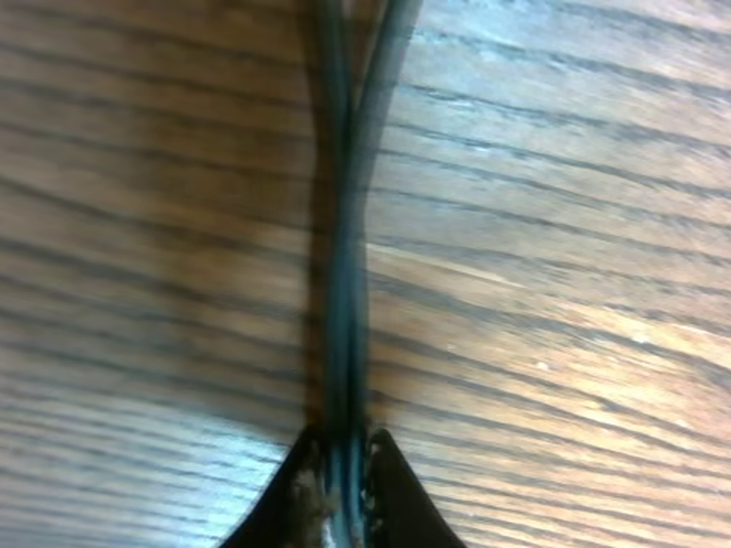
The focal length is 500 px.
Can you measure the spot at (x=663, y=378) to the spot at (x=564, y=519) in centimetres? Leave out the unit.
4.0
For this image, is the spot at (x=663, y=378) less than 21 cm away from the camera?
yes
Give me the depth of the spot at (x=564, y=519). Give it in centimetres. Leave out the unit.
11.3
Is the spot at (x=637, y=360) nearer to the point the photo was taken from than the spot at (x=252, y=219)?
no
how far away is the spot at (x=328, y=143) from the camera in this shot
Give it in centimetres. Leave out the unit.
7.5
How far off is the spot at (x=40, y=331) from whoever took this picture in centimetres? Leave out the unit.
8.0
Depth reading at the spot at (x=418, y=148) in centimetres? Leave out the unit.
7.7
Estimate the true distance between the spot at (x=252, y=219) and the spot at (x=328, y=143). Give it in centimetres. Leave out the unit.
1.7
